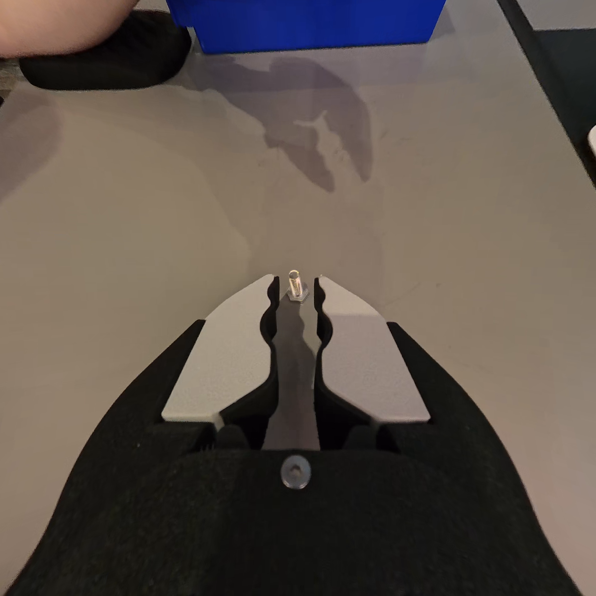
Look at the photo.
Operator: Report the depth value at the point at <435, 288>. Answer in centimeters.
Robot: 17.8 cm
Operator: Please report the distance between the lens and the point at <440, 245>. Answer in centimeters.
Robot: 19.1 cm
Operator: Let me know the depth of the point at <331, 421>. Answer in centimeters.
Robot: 7.4 cm
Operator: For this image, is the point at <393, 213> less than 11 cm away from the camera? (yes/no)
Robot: No
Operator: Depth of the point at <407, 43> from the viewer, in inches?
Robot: 11.5 in
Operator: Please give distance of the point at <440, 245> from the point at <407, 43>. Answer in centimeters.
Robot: 27.5 cm
